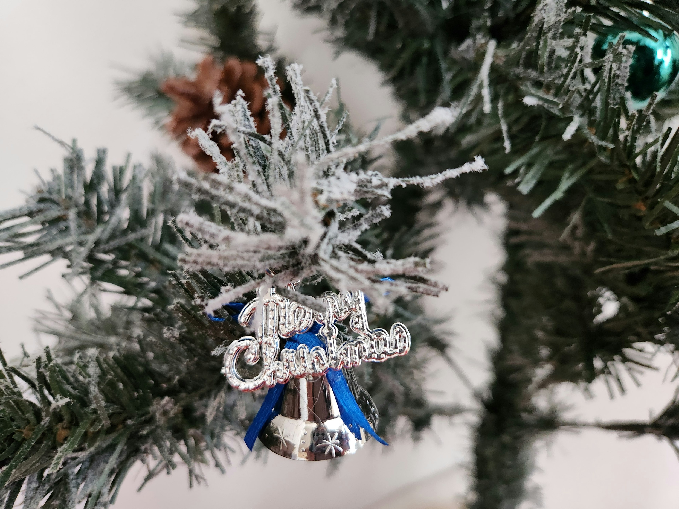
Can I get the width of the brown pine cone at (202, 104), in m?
about 0.046 m
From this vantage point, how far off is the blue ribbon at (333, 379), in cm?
about 16.1 cm
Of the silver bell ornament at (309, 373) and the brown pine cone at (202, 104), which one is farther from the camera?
the brown pine cone
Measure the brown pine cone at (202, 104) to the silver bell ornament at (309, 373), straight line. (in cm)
about 12.6 cm
